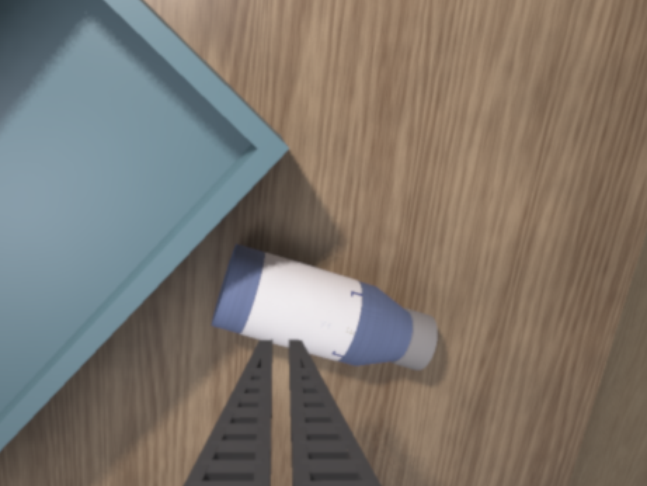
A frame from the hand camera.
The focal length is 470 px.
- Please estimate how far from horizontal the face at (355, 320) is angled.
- 24°
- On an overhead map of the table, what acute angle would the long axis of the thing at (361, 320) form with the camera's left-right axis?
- 20°
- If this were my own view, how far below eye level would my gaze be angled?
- 72°
